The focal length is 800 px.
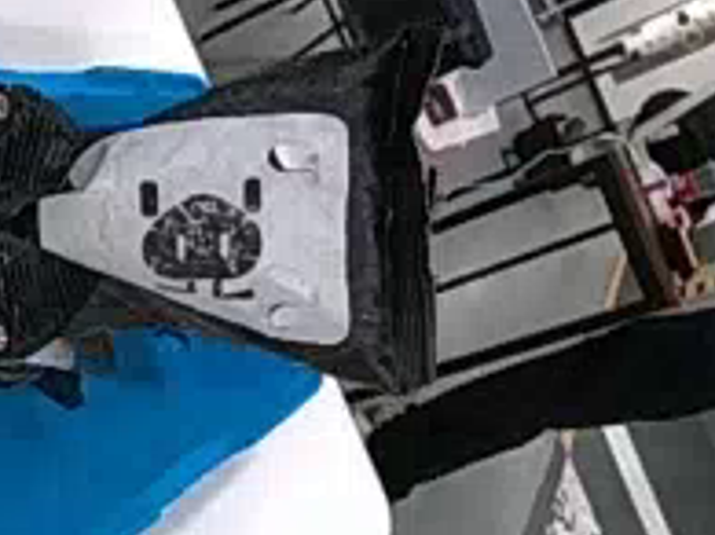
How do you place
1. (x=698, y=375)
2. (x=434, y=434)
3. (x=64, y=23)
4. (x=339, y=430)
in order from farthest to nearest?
1. (x=434, y=434)
2. (x=698, y=375)
3. (x=339, y=430)
4. (x=64, y=23)

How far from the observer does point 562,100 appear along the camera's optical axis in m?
7.355

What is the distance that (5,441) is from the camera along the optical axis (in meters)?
0.413

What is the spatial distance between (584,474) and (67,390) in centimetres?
399.9

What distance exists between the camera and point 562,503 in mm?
3610

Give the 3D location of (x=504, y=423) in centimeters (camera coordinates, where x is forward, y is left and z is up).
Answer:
(214.9, -38.8, -41.1)

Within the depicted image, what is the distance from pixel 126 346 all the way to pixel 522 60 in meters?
1.174

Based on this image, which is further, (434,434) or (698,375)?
(434,434)

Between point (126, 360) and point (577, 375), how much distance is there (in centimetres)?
168.0

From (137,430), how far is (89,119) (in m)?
0.194

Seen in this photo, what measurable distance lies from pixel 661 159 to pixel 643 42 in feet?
17.548

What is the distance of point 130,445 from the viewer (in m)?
0.459

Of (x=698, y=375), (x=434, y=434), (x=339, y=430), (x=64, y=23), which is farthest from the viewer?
(x=434, y=434)

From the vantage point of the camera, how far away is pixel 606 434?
4717 mm

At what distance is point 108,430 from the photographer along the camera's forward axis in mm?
468

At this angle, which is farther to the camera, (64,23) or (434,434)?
(434,434)

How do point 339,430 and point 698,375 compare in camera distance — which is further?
point 698,375

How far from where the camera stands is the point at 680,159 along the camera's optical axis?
7.095 ft

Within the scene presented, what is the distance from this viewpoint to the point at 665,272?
161.9 centimetres

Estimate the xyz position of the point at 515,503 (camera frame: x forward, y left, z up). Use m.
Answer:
(3.158, -0.610, -0.914)

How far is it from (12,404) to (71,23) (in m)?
0.286

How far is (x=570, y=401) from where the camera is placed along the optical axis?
205.9 cm

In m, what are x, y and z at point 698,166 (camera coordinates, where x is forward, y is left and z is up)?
(2.172, -0.932, 0.278)
